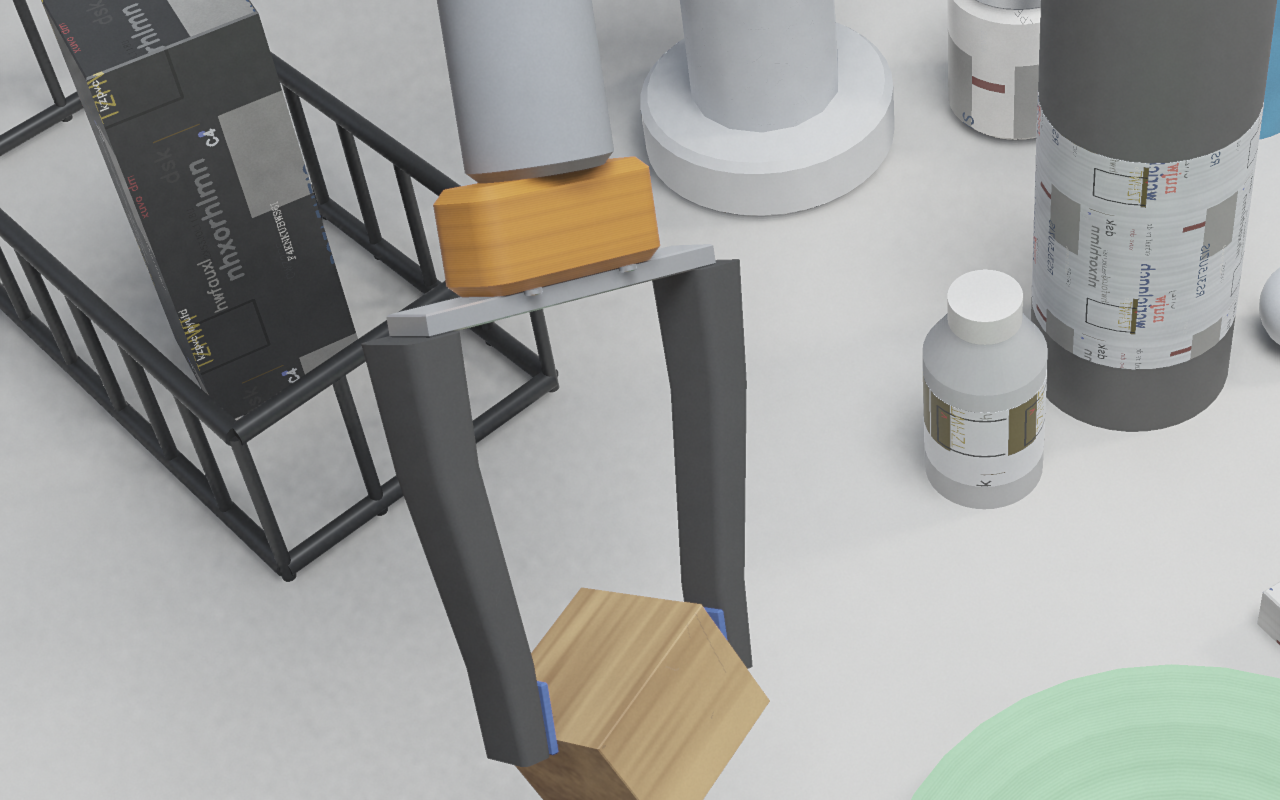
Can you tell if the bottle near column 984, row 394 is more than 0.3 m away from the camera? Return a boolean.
true
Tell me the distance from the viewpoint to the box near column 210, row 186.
about 0.889 m
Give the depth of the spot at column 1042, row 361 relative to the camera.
about 0.846 m
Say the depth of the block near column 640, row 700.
about 0.550 m
